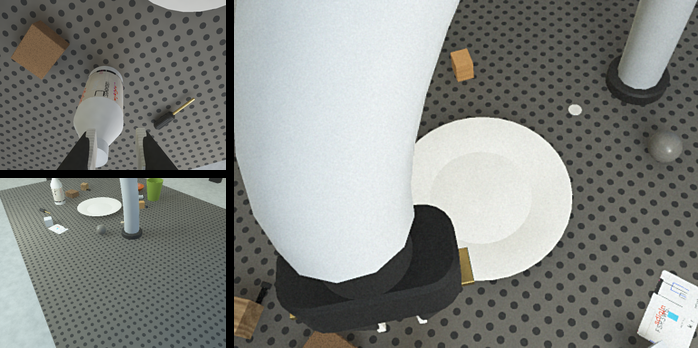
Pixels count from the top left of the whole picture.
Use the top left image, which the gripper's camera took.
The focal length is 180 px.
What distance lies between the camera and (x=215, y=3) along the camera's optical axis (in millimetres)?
225

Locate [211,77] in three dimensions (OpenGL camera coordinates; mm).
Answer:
(164, 13, -295)

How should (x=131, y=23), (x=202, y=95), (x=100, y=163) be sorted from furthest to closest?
(x=202, y=95), (x=131, y=23), (x=100, y=163)

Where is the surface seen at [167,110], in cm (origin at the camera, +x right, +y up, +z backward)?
(10.2, -4.7, -33.2)

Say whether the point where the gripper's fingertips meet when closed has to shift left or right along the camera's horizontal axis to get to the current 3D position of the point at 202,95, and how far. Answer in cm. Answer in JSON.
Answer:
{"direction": "right", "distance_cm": 15.6}

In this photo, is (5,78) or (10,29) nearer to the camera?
(10,29)

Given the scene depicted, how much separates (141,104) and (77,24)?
0.175 meters

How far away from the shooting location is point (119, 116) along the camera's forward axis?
20.4 cm

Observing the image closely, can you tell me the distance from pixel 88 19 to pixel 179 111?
227mm

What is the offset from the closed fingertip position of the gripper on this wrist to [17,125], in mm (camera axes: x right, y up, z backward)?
(-200, -47, -248)

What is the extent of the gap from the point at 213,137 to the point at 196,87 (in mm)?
131

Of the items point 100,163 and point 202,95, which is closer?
point 100,163

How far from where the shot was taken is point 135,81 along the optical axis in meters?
0.304

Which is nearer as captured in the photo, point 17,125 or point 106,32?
point 106,32

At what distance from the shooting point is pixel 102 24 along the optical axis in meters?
0.260

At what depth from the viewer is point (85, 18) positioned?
257 mm

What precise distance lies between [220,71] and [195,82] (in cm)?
4.2

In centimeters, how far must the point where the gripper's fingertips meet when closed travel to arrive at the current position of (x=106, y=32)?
18.7

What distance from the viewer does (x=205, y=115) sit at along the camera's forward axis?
0.334 meters

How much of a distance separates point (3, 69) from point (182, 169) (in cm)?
43.2

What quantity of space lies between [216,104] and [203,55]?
104 mm

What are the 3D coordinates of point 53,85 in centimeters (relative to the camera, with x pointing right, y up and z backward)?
(-10.7, 0.0, -31.5)

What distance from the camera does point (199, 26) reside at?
256 millimetres

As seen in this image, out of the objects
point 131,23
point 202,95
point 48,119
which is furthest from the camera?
point 48,119

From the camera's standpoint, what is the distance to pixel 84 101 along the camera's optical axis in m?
0.212

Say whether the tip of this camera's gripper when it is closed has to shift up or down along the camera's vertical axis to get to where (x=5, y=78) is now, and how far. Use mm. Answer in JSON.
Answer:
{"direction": "up", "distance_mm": 47}

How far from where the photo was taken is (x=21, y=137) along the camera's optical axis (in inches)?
15.16
